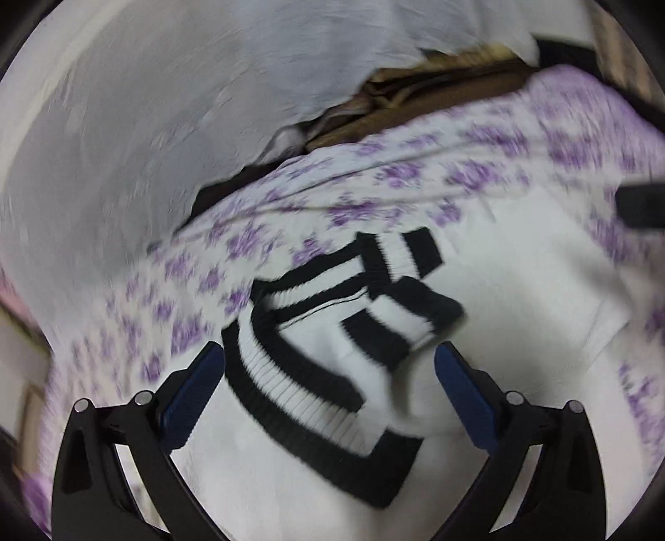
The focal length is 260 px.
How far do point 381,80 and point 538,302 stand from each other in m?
0.501

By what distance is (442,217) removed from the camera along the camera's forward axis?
0.764 ft

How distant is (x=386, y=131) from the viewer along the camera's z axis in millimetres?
349

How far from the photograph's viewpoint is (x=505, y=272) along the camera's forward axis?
154 millimetres

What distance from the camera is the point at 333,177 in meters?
0.330

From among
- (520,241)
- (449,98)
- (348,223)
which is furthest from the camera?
(449,98)

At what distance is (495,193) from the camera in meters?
0.210

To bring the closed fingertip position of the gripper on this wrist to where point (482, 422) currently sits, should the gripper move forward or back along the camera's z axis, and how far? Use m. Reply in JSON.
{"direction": "back", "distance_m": 0.067}

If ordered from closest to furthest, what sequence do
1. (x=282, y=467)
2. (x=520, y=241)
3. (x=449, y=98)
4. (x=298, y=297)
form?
(x=282, y=467), (x=520, y=241), (x=298, y=297), (x=449, y=98)

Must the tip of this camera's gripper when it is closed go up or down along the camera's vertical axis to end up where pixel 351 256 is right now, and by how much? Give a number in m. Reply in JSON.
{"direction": "up", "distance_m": 0.052}

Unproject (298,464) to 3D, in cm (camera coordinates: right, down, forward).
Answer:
(-2.1, 12.7, 13.6)

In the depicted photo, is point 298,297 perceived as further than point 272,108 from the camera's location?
No

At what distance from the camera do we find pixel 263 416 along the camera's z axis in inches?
6.72

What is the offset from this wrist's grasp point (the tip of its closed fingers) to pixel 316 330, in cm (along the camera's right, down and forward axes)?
(-1.1, 1.1, 7.6)

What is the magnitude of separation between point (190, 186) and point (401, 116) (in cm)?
48.4

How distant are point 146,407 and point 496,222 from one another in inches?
9.80

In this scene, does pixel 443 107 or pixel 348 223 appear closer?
pixel 348 223

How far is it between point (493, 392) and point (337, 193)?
0.282 m

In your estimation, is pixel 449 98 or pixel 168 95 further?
pixel 449 98

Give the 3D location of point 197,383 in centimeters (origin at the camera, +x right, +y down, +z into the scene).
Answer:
(-5.0, 4.1, 8.1)

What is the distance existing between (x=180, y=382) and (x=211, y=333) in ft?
0.708

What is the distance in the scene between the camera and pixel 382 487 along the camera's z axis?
0.347 feet

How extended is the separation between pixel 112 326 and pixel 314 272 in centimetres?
50.2

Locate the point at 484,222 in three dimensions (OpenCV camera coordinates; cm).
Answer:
(13.2, -4.4, 18.7)

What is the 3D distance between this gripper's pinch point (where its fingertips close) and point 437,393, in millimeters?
71

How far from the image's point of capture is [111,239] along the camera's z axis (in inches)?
19.47

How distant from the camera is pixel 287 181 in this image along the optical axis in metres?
0.370
